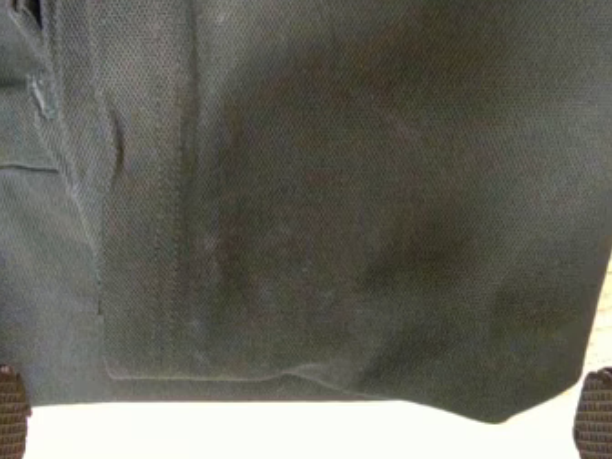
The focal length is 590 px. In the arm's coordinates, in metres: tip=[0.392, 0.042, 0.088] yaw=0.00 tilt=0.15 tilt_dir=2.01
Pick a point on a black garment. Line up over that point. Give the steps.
Black garment: pixel (252, 190)
Spot straight below the gripper: (319, 225)
Error right in the image ≈ -0.018 m
Error up in the image ≈ 0.011 m
Image right, in the arm's axes = (cos(yaw), sin(yaw)) = (cos(0.00), sin(0.00)) = (1.000, 0.000)
Image up, in the arm's axes = (-sin(yaw), cos(yaw)) = (0.000, 1.000)
Move = error right × image right + error up × image up = -0.018 × (1.000, 0.000) + 0.011 × (0.000, 1.000) = (-0.018, 0.011) m
New position = tip + move = (0.392, 0.042) + (-0.018, 0.011) = (0.374, 0.053) m
Distance to move = √((-0.018)² + 0.011²) = 0.021 m
Already lined up (within 0.02 m)? 0.021 ≥ 0.02, so no
